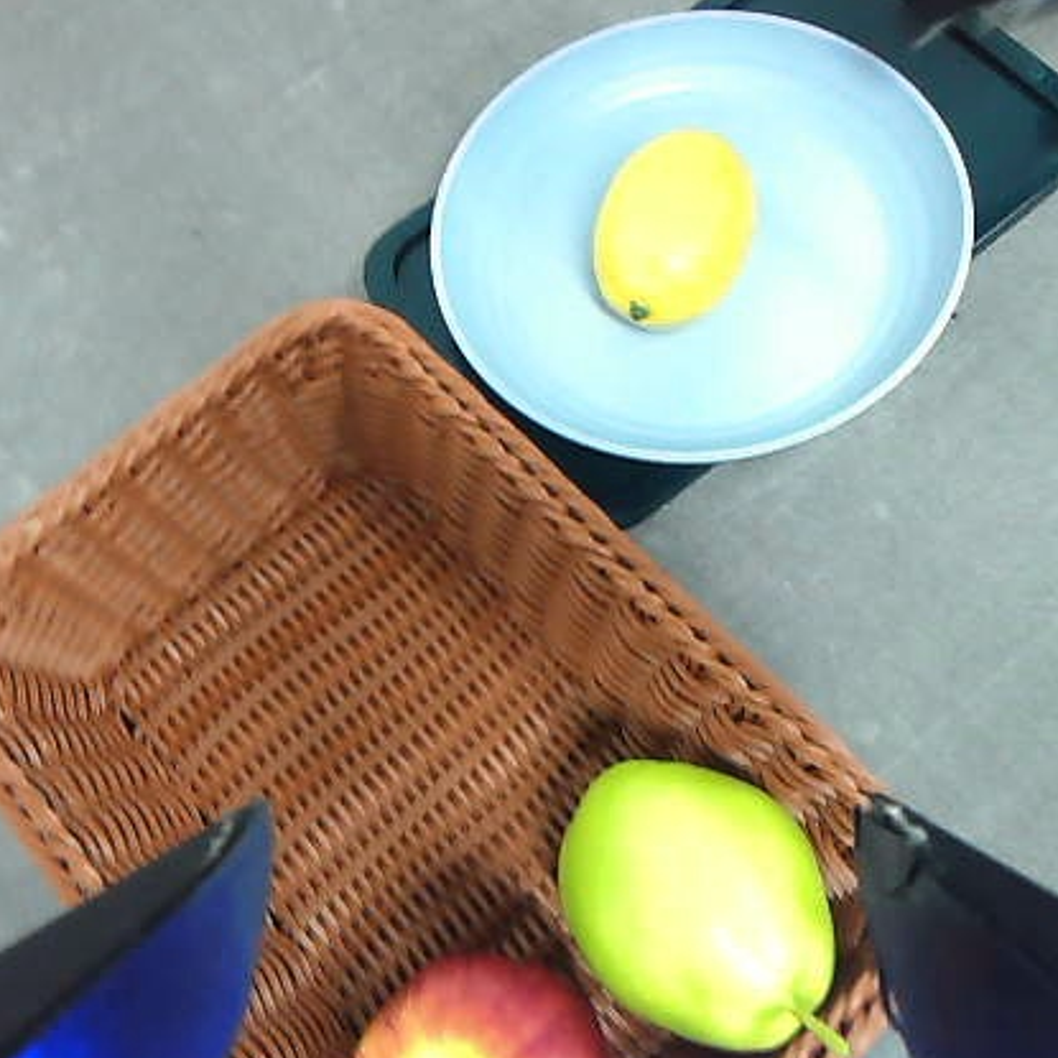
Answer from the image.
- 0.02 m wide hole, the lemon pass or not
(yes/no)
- no
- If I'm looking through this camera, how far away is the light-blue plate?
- The camera is 0.449 m from the light-blue plate.
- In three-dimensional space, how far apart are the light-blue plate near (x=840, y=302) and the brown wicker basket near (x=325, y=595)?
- About 0.227 m, straight-line.
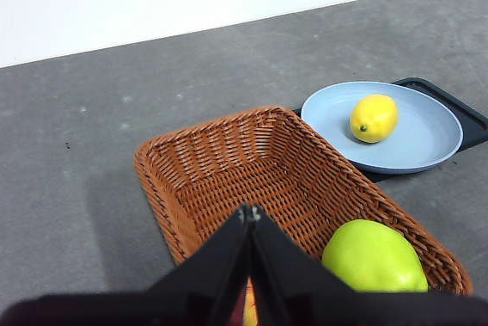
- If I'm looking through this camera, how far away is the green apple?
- The camera is 0.291 m from the green apple.
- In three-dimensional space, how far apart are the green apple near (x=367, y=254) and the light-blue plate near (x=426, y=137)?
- About 0.284 m, straight-line.
